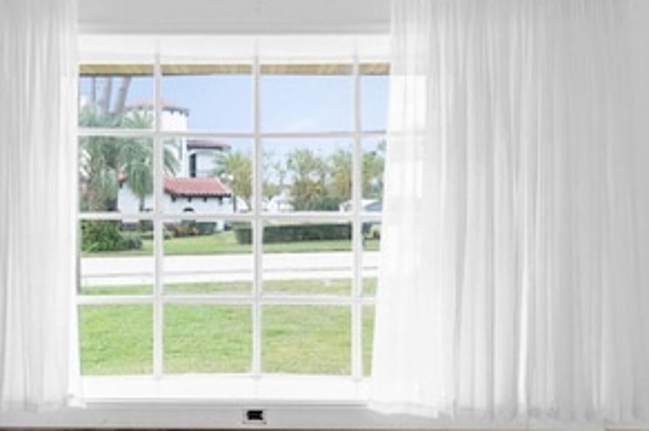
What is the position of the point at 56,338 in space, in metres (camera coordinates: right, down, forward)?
(-1.37, 0.63, 4.31)

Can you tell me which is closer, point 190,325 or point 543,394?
point 543,394

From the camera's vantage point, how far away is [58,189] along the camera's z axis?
14.1 feet

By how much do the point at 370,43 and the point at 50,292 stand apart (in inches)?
87.0

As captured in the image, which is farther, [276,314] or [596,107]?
[276,314]

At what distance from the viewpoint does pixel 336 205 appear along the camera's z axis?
594 centimetres

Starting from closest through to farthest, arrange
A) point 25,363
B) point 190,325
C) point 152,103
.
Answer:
point 25,363
point 152,103
point 190,325

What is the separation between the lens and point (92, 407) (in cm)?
445

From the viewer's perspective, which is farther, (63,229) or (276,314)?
(276,314)

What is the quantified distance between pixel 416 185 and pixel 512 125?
58 cm

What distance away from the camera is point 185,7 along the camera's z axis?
14.8 ft

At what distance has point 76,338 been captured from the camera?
438 cm

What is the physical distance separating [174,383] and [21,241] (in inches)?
48.3

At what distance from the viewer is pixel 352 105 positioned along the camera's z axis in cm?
492

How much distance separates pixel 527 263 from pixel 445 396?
2.61 ft

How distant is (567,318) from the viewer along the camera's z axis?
14.8 ft

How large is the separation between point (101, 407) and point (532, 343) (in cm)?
225

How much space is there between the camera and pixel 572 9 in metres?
4.53

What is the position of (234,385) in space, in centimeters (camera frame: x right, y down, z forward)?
(-52, 97, 490)

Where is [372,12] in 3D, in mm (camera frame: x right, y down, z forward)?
(248, -1084, 4589)

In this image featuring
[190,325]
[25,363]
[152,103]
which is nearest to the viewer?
[25,363]

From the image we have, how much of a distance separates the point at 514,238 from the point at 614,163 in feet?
2.11

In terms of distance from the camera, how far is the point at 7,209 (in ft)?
14.1
